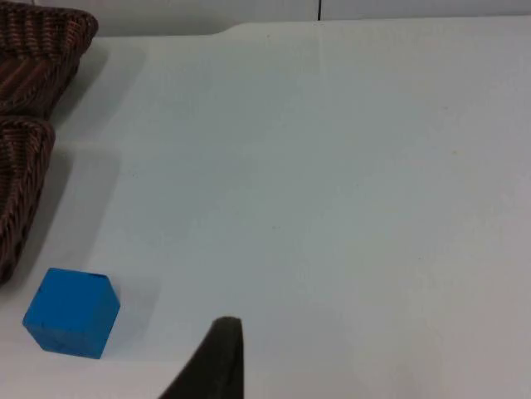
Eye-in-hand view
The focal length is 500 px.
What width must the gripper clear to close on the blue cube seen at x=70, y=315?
6.6 cm
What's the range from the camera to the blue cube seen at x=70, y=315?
38.2 cm
